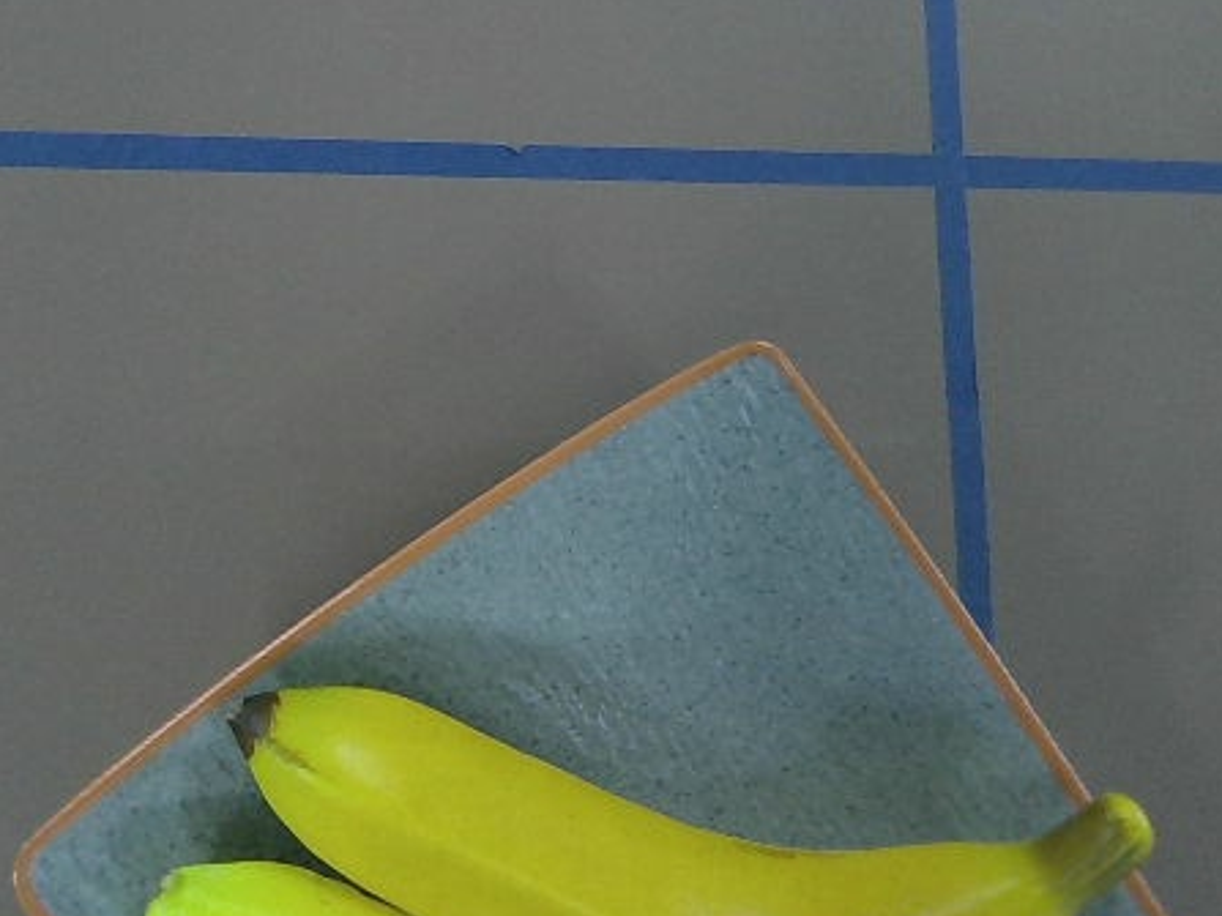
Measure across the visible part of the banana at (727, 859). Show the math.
Real size ~ 18.0 cm
Endpoints: (264, 793), (1079, 910)
Apparent size = sqrt((1079 - 264)**2 + (910 - 793)**2) = 823 px
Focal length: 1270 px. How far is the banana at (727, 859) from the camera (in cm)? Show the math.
Distance = focal length * real size / apparent size = 1270 * 18.0 / 823 = 27.8 cm
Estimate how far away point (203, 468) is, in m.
0.347
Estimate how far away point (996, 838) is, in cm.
31.2
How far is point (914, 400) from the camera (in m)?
0.379
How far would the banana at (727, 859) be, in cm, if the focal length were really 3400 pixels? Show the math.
Distance = focal length * real size / apparent size = 3400 * 18.0 / 823 = 74.4 cm
